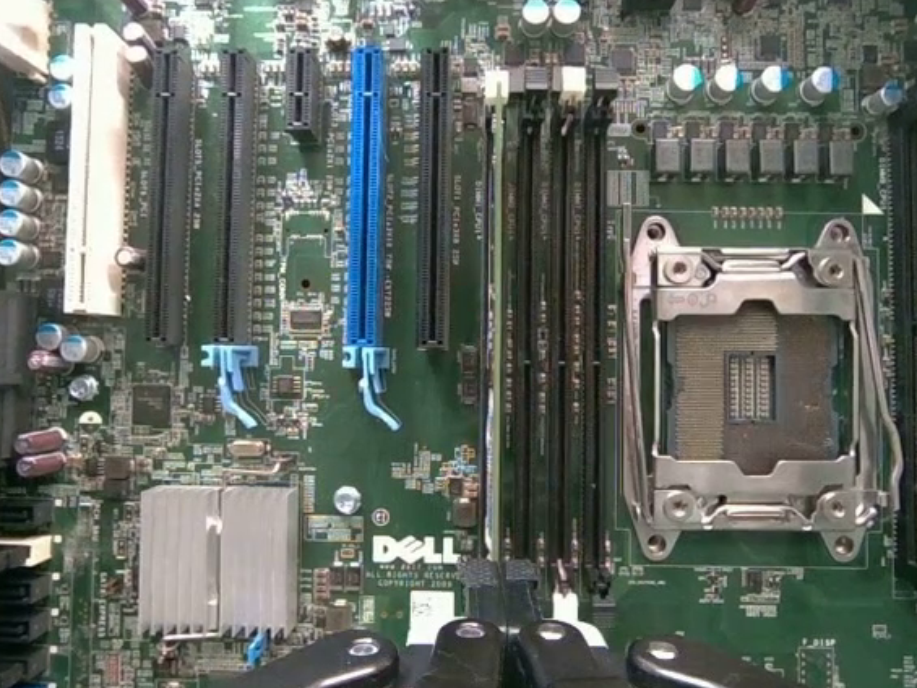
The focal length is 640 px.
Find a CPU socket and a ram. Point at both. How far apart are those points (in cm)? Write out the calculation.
CPU socket: pixel (755, 387), depth ≈ 19.4 cm
Ram: pixel (497, 317), depth ≈ 19.6 cm
Offset across the image ≈ 8.1 cm
Depth offset = 19.6 − 19.4 = 0.2 cm
Distance = √(offset across the image² + depth offset²) = √(8.1² + 0.2²) = 8.1 cm
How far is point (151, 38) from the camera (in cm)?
20.0
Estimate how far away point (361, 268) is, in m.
0.192
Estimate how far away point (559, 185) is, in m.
0.197
